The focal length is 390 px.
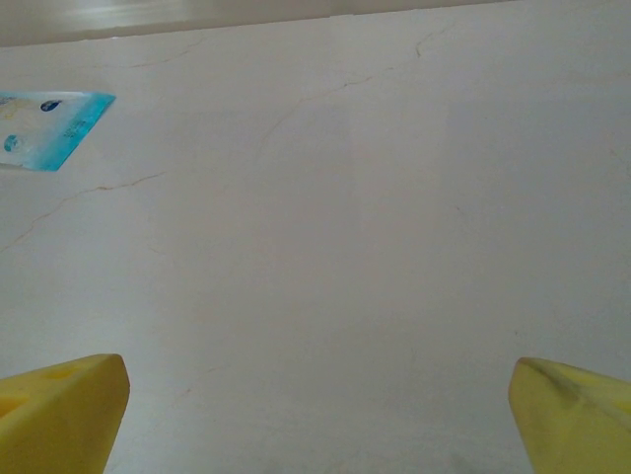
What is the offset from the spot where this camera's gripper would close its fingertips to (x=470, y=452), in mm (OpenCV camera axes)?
(55, 44, 45)

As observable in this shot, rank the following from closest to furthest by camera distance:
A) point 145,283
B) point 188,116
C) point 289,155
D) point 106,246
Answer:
point 145,283
point 106,246
point 289,155
point 188,116

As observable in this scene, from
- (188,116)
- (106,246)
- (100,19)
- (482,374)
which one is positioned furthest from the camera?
(100,19)

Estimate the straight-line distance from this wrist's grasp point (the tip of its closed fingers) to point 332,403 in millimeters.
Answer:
71

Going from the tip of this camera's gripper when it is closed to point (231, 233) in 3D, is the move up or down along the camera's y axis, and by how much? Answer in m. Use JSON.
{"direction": "up", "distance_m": 0.036}

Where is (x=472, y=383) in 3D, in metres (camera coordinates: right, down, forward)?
(0.063, 0.058, 0.153)

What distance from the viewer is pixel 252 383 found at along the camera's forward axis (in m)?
0.17

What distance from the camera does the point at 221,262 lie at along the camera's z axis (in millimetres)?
210

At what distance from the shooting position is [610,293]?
16.6cm

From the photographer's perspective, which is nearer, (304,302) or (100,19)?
(304,302)

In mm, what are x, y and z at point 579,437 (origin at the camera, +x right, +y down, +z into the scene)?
(49, 37, 71)

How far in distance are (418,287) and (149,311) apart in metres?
0.14

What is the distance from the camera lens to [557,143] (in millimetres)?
225

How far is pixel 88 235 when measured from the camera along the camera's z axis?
0.781 feet

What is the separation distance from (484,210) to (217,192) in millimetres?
157

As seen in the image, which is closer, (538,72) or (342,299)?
(342,299)

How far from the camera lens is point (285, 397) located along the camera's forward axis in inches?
6.33

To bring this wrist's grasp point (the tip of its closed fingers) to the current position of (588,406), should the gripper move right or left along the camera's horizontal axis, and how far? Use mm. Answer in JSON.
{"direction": "right", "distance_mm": 48}

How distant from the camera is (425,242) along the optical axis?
0.20 metres

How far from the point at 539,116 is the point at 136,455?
28.4 centimetres

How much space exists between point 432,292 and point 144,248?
16.1 cm

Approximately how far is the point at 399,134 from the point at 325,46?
13.9cm

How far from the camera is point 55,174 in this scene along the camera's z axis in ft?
0.93

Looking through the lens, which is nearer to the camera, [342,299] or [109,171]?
[342,299]

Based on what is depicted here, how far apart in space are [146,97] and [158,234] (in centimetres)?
16.5

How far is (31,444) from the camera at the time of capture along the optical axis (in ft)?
0.21

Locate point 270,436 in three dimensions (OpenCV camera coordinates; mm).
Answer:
(-17, 79, 152)
